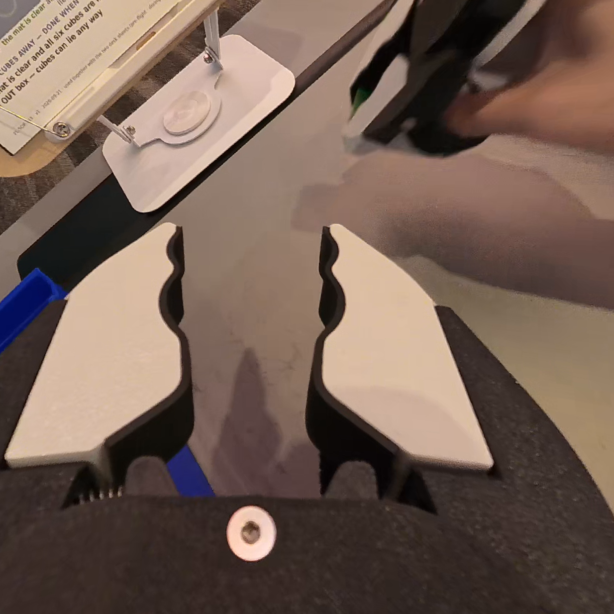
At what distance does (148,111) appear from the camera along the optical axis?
1.480 ft

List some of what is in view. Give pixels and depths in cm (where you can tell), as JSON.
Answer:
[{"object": "mat", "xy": [451, 317], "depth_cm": 9.6}, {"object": "green cube", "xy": [356, 108]}]

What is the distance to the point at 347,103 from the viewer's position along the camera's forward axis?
371 mm

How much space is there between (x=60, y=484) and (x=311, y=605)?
0.121 feet

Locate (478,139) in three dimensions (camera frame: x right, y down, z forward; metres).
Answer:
(0.078, -0.079, 0.188)

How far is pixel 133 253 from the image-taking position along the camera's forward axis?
0.336ft

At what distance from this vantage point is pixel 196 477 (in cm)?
30.3

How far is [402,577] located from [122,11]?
353 mm

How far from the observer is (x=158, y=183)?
40.9 centimetres

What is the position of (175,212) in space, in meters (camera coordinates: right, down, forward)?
(-0.139, -0.100, 0.394)

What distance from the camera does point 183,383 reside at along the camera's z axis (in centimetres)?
7.3

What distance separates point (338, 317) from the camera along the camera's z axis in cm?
9.3

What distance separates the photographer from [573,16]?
5.67 inches
